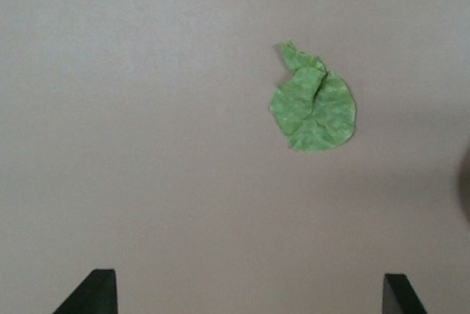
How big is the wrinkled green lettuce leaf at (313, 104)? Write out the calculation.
Real size ≈ 11.9 cm
Edge pixels: (305, 151), (322, 62)
Size in pixels = √((322 - 305)² + (151 - 62)²) = 91 px
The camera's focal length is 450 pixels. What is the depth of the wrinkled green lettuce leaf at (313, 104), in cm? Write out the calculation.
Depth = focal length × real size / size in pixels = 450 × 11.9 / 91 = 58.8 cm
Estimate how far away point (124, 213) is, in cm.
61.9
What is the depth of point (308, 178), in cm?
60.9
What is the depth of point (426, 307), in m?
0.63
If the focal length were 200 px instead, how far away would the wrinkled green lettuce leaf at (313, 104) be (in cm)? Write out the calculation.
Depth = focal length × real size / size in pixels = 200 × 11.9 / 91 = 26.2 cm
